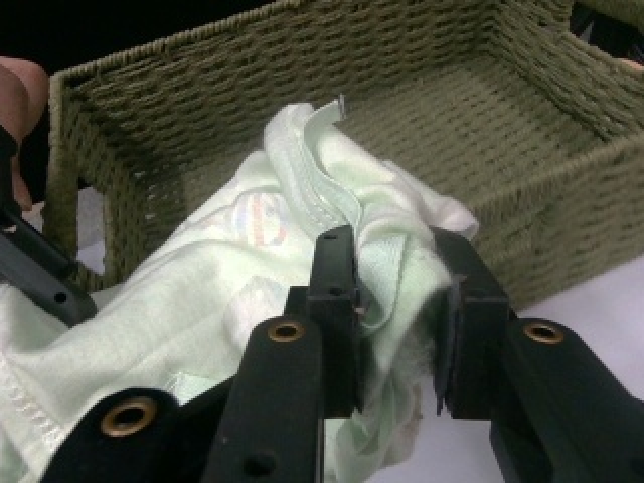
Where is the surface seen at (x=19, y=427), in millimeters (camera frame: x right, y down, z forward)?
(-61, 37, 90)

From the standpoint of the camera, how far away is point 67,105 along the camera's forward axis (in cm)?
31.9

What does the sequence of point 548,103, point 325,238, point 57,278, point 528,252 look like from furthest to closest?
1. point 548,103
2. point 528,252
3. point 57,278
4. point 325,238

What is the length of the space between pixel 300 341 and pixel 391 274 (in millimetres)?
25

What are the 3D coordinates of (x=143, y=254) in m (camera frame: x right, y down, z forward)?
(-0.136, 0.010, 0.342)

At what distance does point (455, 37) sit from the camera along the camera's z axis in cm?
41.5

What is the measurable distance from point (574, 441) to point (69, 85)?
15.11 inches

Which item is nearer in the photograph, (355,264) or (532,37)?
(355,264)

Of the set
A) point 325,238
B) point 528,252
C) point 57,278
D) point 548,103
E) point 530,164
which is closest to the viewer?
point 325,238

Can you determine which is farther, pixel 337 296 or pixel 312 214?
pixel 312 214

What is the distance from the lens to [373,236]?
9.0cm

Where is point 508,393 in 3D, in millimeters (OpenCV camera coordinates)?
(31, 25, 70)

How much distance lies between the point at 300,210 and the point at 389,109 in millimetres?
332

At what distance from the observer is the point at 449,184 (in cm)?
34.3

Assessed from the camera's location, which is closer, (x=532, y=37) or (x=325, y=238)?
(x=325, y=238)

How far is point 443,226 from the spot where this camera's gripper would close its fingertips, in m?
0.021

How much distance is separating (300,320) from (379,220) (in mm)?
30

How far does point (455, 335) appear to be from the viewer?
0.250 ft

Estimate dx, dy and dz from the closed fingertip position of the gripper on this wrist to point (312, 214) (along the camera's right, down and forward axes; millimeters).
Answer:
(-17, -13, 1)

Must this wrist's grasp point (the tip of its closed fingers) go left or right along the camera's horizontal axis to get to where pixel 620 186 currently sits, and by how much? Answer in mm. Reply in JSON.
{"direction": "right", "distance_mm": 131}

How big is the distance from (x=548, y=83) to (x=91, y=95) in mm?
371

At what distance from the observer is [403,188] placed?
4.25 inches

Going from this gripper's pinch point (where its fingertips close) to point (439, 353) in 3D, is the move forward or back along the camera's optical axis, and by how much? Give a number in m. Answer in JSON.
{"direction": "back", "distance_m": 0.027}

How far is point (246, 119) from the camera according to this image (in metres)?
0.402

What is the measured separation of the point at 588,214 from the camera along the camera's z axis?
21.4 centimetres

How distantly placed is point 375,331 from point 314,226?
3.8cm

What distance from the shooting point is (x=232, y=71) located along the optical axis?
36.5 centimetres
